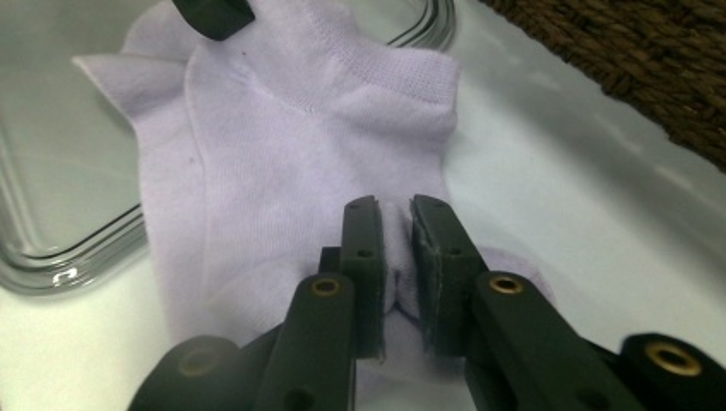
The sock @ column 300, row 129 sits 10.9 centimetres from the camera.
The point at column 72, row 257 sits 12.6 centimetres from the camera.
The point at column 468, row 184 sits 12.7 centimetres from the camera.
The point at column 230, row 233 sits 9.8 centimetres from the camera.
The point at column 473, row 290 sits 6.8 centimetres from the camera.
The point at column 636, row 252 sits 11.3 centimetres from the camera.
